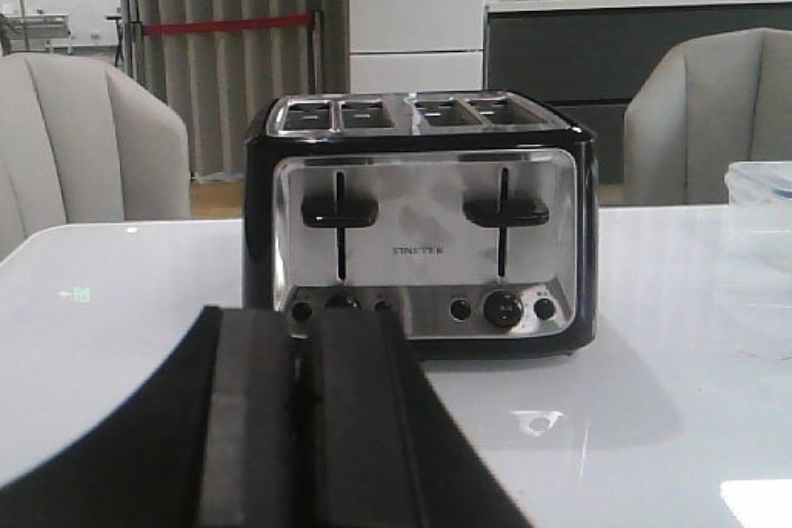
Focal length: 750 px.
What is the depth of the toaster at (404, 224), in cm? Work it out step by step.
True size ≈ 24.8 cm
Edge pixels: (245, 224), (595, 224)
Size in pixels = 595 - 245 = 350 px
Depth = focal length × true size / size in pixels = 750 × 24.8 / 350 = 53.1 cm
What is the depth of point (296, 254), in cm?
54.5
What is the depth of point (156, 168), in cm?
163.2
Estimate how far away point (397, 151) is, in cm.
52.2
